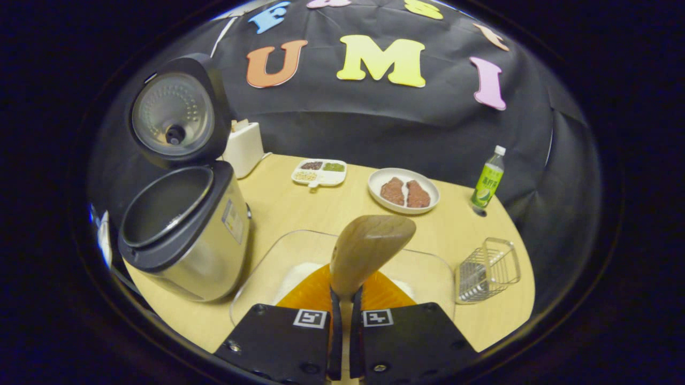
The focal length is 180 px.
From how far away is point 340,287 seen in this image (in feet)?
0.304

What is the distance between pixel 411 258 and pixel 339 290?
0.231 meters

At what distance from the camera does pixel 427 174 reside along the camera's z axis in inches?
26.30

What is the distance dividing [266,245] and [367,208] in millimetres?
244

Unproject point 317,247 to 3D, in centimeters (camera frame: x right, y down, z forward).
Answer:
(-4.7, 10.7, 29.9)

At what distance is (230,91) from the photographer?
21.37 inches

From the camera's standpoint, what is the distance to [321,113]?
616 millimetres

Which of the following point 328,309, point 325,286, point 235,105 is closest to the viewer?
point 328,309

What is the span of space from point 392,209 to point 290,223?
23.1 cm

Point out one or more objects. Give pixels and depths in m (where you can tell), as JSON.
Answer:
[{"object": "open rice cooker", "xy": [181, 235]}, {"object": "clear rice dish", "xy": [428, 267]}, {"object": "wooden spoon", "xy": [368, 248], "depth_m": 0.077}, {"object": "wire holder", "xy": [488, 270]}]

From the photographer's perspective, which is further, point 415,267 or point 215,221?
point 415,267

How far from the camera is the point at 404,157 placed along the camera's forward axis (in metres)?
0.658

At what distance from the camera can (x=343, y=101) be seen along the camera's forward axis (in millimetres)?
577

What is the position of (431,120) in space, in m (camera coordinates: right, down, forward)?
(0.340, -0.333, 0.542)

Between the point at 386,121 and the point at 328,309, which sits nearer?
the point at 328,309

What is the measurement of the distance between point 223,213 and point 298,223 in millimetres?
183

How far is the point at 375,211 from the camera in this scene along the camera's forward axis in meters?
0.395

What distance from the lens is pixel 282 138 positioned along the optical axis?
693 millimetres
